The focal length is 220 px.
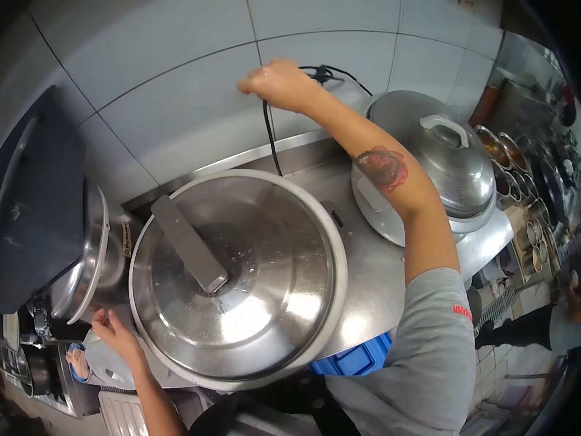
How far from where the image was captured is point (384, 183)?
0.906 feet

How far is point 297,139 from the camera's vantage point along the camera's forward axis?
25.63 inches

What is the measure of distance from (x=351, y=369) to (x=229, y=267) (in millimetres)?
710

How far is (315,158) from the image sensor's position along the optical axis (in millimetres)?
866

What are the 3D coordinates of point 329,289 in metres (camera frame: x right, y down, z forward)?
(0.065, 0.113, 0.341)

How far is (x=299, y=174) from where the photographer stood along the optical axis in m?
0.784

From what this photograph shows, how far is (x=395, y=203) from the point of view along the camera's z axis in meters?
0.285

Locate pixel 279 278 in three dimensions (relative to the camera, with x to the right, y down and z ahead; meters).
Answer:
(-0.015, 0.091, 0.326)

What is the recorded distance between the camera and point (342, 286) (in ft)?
1.169

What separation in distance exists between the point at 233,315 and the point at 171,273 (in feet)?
0.435

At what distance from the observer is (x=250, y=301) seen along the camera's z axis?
311 mm

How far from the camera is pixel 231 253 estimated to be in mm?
337

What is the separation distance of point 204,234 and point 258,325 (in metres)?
0.174

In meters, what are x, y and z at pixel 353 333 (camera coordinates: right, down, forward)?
(0.266, 0.453, 0.784)

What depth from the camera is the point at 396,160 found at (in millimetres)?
257
